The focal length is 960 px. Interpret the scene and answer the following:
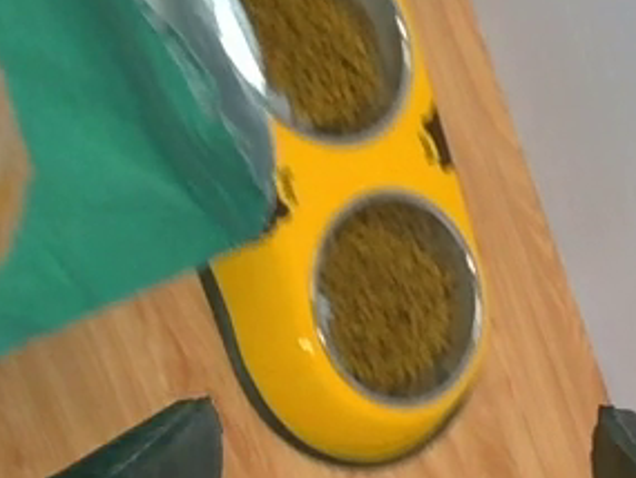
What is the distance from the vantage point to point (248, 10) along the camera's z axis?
617mm

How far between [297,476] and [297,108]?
0.23 metres

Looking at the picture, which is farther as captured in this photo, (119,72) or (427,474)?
(427,474)

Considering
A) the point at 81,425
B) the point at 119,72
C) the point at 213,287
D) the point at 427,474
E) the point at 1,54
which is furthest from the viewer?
the point at 427,474

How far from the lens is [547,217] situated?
0.76 metres

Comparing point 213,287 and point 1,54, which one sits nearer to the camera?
point 1,54

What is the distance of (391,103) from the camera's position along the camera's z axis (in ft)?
2.08

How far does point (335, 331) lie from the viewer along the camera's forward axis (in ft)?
2.01

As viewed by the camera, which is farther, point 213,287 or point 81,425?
point 213,287

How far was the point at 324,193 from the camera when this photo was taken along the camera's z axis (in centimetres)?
58.5

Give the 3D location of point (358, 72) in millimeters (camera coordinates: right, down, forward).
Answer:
(29, -109, 647)

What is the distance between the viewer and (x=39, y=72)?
0.698 feet

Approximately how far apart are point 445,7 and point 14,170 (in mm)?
560

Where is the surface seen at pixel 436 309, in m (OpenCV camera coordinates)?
(0.082, 0.048, 0.645)

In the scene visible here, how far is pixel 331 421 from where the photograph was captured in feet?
1.91

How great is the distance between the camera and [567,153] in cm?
72.7

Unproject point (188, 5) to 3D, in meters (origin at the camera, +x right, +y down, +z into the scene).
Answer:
(-0.021, -0.040, 0.173)

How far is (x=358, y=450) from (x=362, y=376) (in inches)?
1.86

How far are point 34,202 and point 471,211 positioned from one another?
52.5 cm

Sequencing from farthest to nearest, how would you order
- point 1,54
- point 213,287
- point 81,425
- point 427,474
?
point 427,474, point 213,287, point 81,425, point 1,54

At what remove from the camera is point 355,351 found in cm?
61.7

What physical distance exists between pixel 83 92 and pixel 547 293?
596mm

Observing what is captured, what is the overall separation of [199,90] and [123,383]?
393 mm
